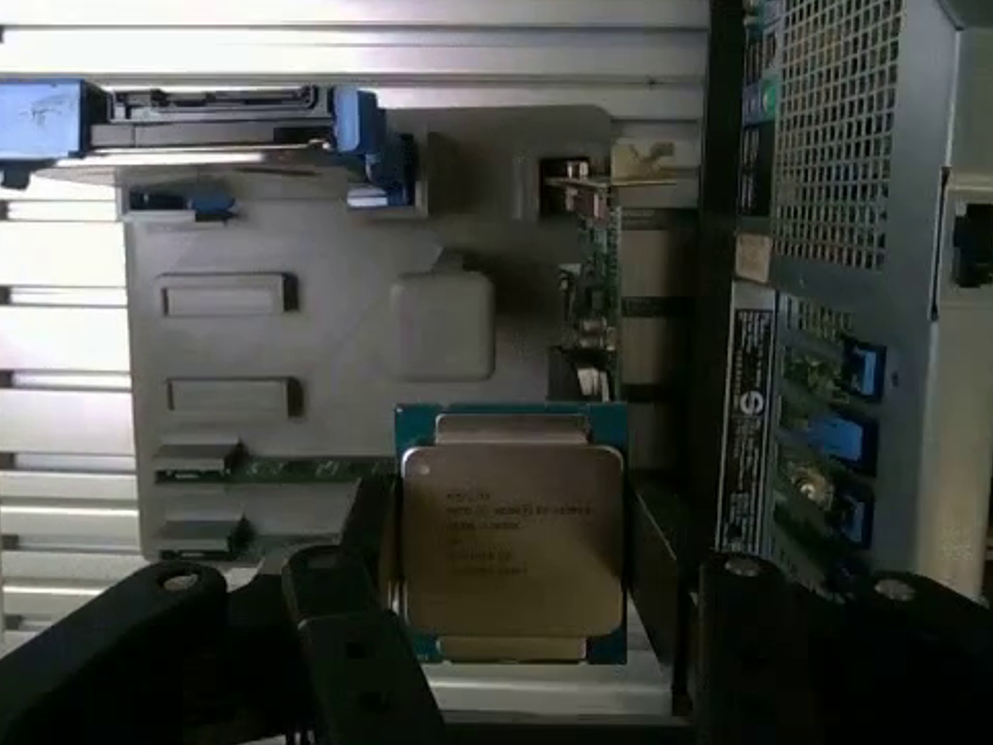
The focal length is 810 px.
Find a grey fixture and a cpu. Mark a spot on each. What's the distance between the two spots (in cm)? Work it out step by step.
Grey fixture: pixel (303, 285), depth ≈ 36.1 cm
Cpu: pixel (515, 544), depth ≈ 13.6 cm
Difference across the image ≈ 8.5 cm
Depth difference = 36.1 - 13.6 = 22.5 cm
Straight-line distance = √(difference across the image² + depth difference²) = √(8.5² + 22.5²) = 24.1 cm
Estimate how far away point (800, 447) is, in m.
0.310
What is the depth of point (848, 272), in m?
0.235
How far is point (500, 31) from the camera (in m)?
0.356
